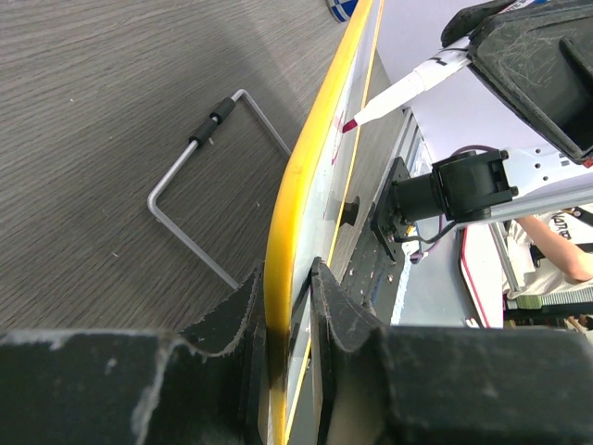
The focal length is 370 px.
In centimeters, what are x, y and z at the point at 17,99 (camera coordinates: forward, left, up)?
(17.0, 13.3, 5.9)

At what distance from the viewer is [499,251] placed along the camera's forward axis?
1.267 m

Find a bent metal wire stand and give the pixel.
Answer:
(174, 169)

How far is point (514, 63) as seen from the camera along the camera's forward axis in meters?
0.136

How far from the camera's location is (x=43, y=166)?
173mm

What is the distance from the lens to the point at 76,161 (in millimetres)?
186

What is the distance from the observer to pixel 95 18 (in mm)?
214

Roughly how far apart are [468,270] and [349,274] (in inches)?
19.56

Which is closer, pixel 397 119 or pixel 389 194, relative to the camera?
pixel 389 194

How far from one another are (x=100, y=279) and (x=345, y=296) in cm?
13.8

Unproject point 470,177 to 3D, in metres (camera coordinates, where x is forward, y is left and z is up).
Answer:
(0.445, -0.212, 0.058)

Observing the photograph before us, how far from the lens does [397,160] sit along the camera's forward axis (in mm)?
593

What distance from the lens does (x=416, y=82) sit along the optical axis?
140 millimetres

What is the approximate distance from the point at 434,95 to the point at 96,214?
70.1cm

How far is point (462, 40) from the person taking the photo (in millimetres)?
137

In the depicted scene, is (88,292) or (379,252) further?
(379,252)

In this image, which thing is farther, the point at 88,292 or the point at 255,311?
the point at 88,292

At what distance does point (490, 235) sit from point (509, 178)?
2.526 feet
